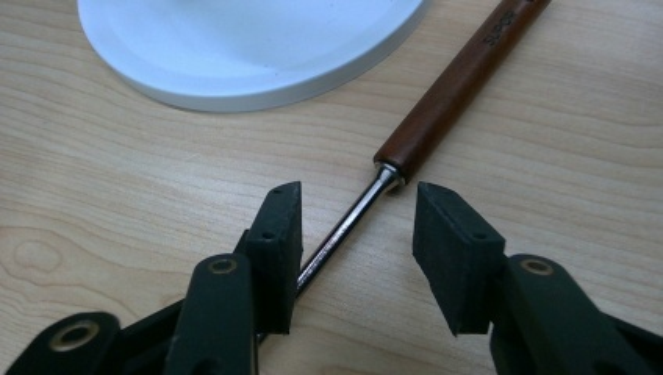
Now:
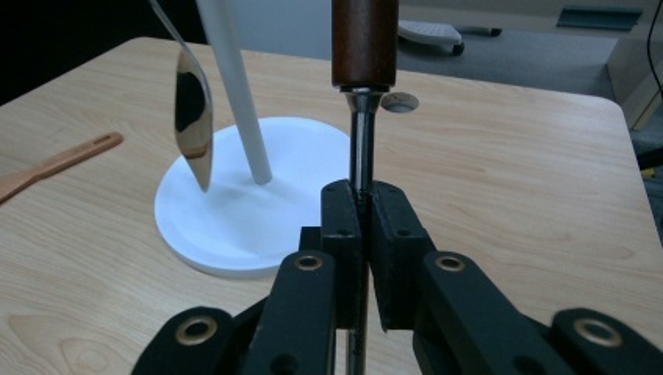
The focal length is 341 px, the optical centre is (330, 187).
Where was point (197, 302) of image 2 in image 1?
[182, 156]
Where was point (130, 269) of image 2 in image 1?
[66, 117]
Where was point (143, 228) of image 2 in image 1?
[73, 54]
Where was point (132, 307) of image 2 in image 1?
[81, 173]
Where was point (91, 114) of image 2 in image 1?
out of view
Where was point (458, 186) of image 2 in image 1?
out of view
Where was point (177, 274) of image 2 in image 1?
[142, 116]
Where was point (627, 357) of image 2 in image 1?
on the gripper
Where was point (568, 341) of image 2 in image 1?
on the gripper
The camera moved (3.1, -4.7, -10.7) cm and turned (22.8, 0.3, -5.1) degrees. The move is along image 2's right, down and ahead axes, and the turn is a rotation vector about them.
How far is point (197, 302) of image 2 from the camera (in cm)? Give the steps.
Same point in image 1: (182, 156)
Lens distortion: small
With the camera's turn undone = (182, 156) rotated by (-22.8, -0.3, 5.1) degrees = (172, 281)
Parallax in x = 172 - 197 = -25 px
Pixels from centre = 172 - 330 = -158 px
Depth = (focal length * move right - pixels from centre * move ahead) / parallax = (341 * 3.1 - (-158) * (-10.7)) / (-25) = (1057.1 - 1690.6) / (-25) = -633.5 / (-25) = 25.3 cm
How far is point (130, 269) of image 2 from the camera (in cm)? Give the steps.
Same point in image 1: (66, 117)
Lens distortion: small
With the camera's turn undone = (66, 117) rotated by (-22.8, -0.3, 5.1) degrees = (68, 231)
Parallax in x = 68 - 130 = -62 px
Pixels from centre = 68 - 330 = -262 px
Depth = (focal length * move right - pixels from centre * move ahead) / parallax = (341 * 3.1 - (-262) * (-10.7)) / (-62) = (1057.1 - 2803.4) / (-62) = -1746.3 / (-62) = 28.2 cm
